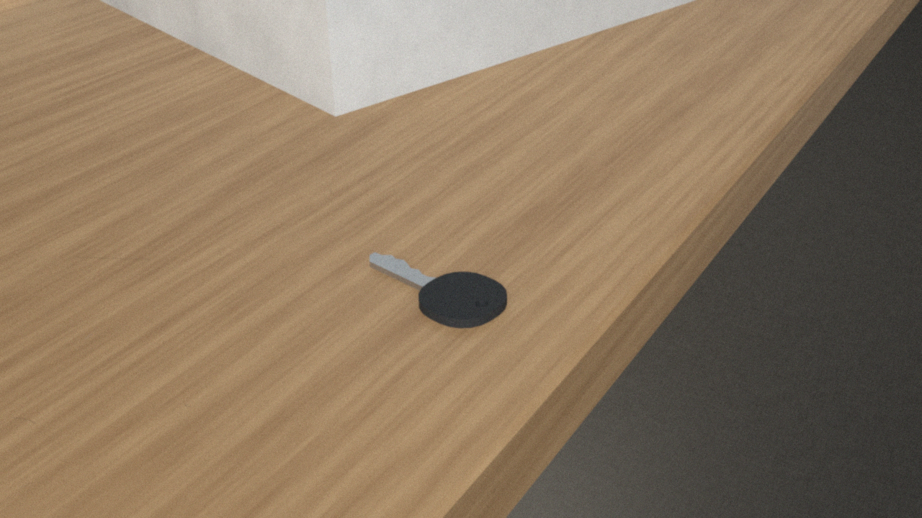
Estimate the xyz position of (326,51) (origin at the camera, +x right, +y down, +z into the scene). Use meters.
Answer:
(-0.058, -0.089, 0.429)

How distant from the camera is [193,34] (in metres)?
0.523

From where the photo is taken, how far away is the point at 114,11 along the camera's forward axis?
0.583 meters

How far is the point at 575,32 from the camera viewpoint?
1.726ft

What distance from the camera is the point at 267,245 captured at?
34.5 centimetres

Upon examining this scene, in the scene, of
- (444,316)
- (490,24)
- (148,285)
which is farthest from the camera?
(490,24)

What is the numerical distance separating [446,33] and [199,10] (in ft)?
0.437

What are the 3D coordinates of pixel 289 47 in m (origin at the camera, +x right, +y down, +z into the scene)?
(-0.077, -0.096, 0.451)

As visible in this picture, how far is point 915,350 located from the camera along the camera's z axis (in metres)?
1.484

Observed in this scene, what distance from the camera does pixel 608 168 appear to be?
0.393 meters

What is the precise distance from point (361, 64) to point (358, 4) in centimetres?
2.6

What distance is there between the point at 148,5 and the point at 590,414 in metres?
0.956

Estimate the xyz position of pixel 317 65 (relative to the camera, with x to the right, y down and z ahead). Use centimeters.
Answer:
(-6.3, -8.5, 43.9)

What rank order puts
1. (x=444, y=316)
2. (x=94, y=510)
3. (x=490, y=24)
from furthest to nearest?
1. (x=490, y=24)
2. (x=444, y=316)
3. (x=94, y=510)

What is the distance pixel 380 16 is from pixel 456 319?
0.190 metres

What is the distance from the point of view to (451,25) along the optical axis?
0.467 m

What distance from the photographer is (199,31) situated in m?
0.515

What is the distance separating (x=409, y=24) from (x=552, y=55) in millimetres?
90

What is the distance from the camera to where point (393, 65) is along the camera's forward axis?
1.486 ft

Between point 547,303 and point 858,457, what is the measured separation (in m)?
1.117

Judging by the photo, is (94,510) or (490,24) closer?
(94,510)

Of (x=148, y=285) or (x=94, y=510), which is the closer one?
(x=94, y=510)
